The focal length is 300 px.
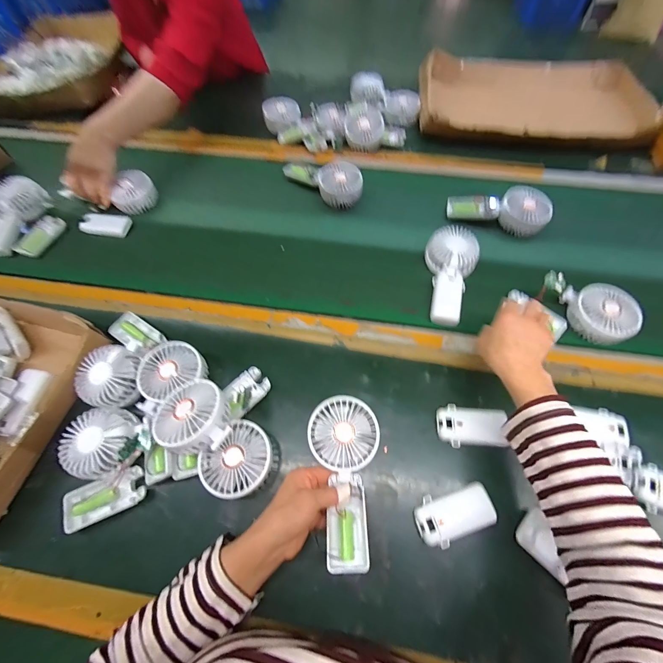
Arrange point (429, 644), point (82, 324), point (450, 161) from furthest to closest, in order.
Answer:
point (450, 161), point (82, 324), point (429, 644)

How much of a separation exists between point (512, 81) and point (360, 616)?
111.4cm

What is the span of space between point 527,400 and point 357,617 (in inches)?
11.84

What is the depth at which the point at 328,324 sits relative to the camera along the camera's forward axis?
499mm

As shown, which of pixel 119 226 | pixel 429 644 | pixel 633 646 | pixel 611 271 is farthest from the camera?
pixel 119 226

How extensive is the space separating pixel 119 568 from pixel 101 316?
1.137 ft

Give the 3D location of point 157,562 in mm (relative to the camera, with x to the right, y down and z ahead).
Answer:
(-207, 275, 360)

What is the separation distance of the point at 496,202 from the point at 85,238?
0.828 m

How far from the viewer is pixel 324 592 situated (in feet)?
1.106

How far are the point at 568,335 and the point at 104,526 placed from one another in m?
0.711

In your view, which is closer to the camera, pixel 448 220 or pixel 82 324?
pixel 82 324

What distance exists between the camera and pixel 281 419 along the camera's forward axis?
42.8 centimetres

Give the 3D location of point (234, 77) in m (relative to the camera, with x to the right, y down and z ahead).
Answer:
(-0.293, -0.771, 0.946)

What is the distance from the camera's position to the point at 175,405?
1.225 ft

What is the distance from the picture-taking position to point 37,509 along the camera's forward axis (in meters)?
0.390

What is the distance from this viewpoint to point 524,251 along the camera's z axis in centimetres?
57.0

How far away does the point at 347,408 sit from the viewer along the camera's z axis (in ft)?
1.253

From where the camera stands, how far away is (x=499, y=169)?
67.1cm

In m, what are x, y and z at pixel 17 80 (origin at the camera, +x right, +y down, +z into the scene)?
(-0.894, -0.712, 0.892)

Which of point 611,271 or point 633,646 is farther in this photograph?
point 611,271

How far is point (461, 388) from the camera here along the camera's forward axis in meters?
0.444

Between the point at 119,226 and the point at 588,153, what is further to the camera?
the point at 588,153

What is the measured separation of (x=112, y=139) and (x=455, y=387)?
31.38 inches
